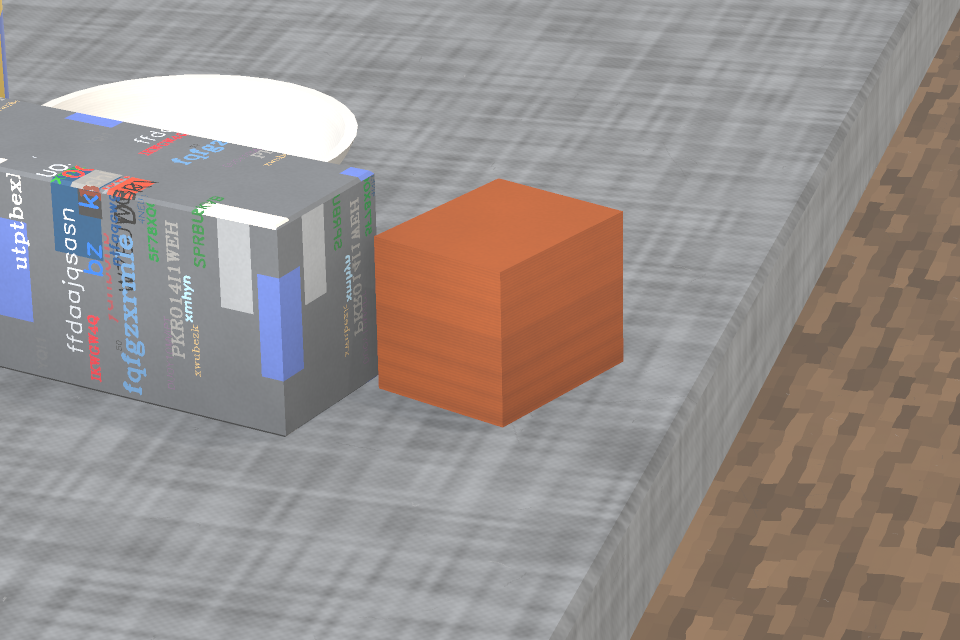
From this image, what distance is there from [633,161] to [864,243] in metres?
2.455

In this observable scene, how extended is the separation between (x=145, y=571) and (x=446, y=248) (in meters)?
0.103

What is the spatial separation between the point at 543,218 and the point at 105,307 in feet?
0.313

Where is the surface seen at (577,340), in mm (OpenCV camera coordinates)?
(21, 4, 758)

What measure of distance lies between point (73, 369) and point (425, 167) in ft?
0.496

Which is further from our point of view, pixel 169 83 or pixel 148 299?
pixel 169 83

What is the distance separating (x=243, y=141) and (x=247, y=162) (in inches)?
5.09

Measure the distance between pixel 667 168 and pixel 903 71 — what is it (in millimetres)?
132

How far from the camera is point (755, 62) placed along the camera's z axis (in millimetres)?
957

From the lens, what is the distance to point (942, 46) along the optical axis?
12.609 ft

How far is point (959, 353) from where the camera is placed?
10.113 feet

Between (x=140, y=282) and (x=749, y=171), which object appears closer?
(x=140, y=282)

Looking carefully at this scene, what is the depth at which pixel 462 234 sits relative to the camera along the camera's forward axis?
74.9cm

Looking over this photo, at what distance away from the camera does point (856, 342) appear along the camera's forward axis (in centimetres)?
310.9

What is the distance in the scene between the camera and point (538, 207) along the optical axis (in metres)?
0.763

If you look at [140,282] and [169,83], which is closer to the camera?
[140,282]

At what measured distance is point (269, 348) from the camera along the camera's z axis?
0.734 meters

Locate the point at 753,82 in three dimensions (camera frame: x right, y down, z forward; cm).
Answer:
(7.3, -6.3, 94.2)

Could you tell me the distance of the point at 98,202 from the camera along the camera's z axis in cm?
74.4

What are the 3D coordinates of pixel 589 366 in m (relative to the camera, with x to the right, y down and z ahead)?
(0.024, 0.010, 0.764)

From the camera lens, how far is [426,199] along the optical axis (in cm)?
86.7
